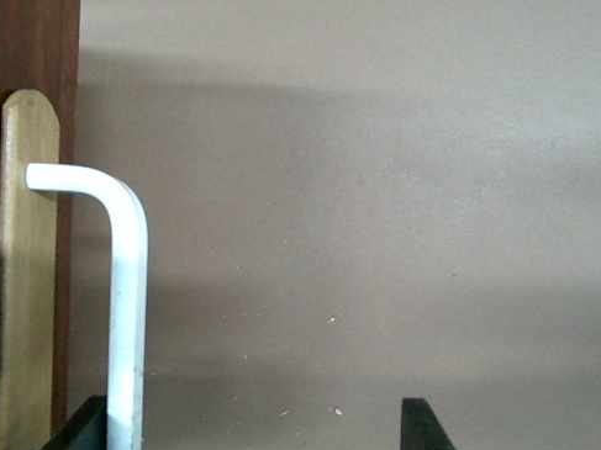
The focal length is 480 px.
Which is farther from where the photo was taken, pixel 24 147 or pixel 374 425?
pixel 374 425

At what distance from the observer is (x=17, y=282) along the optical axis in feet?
0.440

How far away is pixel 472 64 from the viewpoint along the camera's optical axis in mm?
284

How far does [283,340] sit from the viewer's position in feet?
0.916

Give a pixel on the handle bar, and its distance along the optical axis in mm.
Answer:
(127, 311), 129 mm

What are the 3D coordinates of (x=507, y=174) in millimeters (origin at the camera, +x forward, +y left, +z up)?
(283, -121, 30)

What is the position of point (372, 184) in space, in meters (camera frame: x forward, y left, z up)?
(0.282, -0.042, 0.024)

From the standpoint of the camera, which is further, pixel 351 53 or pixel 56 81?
pixel 351 53

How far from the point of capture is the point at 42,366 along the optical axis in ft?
0.469

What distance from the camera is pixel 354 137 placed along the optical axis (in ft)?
0.925

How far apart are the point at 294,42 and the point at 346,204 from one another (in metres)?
0.099

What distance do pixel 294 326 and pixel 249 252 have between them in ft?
0.166

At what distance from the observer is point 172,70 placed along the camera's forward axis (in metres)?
0.281

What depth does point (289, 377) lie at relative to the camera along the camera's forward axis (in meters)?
0.279

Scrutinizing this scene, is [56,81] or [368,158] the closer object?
[56,81]

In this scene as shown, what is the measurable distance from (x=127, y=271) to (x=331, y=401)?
0.187m

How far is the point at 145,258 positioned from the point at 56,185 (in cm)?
3.4

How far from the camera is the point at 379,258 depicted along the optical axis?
0.922ft
